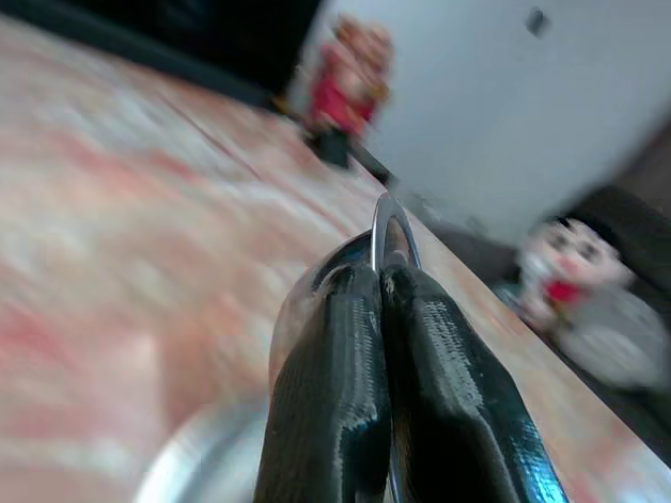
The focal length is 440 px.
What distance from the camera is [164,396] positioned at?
224 millimetres

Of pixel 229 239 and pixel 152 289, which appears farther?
pixel 229 239

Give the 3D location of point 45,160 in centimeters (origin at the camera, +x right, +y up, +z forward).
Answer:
(-23.5, 7.4, 35.3)

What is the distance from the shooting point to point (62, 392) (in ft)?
0.66

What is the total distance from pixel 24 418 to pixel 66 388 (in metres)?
0.02

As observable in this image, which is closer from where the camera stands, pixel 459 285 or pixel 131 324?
pixel 131 324

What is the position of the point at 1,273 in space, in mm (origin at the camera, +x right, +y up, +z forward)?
(-185, -12, 242)

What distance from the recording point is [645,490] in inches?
14.46

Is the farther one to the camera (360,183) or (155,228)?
(360,183)

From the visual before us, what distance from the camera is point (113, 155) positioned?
413 millimetres

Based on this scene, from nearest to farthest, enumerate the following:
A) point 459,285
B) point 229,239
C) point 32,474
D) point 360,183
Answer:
point 32,474, point 229,239, point 459,285, point 360,183

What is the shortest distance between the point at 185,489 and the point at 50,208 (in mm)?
225

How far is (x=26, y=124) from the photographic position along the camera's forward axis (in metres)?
0.39

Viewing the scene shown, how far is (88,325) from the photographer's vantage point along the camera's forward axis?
240 millimetres

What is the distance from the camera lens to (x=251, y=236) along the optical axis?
1.332 ft

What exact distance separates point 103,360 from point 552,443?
34.6 centimetres

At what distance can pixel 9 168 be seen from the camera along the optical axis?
32.3cm

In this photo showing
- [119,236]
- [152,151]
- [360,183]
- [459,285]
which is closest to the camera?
[119,236]

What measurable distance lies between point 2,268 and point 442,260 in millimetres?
505

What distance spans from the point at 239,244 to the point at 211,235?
26mm

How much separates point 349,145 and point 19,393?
0.66 meters

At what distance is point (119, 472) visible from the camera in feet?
0.60

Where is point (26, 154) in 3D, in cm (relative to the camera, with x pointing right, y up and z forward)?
(-24.8, 7.8, 34.9)
